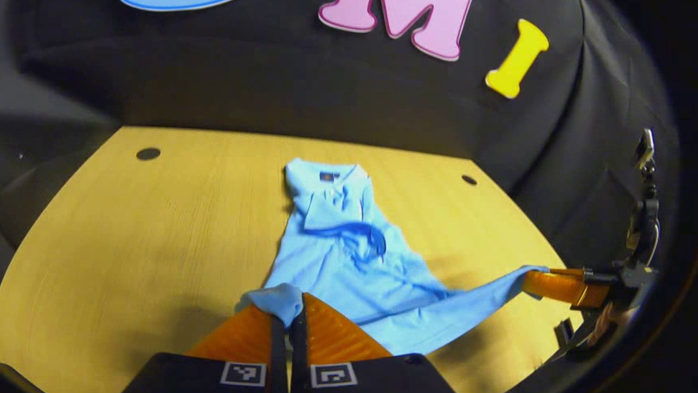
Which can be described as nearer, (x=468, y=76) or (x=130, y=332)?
(x=130, y=332)

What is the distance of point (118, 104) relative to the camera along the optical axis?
364 mm

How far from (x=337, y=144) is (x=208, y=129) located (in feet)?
1.06

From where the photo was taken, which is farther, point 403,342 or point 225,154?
point 225,154

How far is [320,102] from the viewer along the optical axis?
0.53 meters

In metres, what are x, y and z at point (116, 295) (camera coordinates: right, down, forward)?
(-0.263, 0.145, 0.190)

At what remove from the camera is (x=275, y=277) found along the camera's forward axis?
0.29 m

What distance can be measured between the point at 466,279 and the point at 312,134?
48.7 cm

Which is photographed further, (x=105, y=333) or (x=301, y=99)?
(x=301, y=99)

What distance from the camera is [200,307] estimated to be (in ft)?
0.77

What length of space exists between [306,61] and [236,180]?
297 millimetres

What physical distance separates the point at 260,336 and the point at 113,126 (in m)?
0.67

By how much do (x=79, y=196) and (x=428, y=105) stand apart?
783 millimetres

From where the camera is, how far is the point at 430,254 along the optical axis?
0.42 metres

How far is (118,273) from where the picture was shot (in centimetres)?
21.3

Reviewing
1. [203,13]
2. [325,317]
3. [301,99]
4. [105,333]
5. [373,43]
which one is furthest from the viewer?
[301,99]

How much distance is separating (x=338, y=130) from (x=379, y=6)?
346 millimetres

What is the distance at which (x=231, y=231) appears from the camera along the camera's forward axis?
338 mm

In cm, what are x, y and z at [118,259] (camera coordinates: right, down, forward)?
(-29.1, 10.5, 22.7)

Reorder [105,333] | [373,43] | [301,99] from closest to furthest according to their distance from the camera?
1. [105,333]
2. [373,43]
3. [301,99]

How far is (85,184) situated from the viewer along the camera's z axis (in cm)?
28.5

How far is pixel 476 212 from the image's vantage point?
0.57 m

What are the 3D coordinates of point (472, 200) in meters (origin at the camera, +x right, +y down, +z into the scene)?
(0.317, 0.015, 0.606)
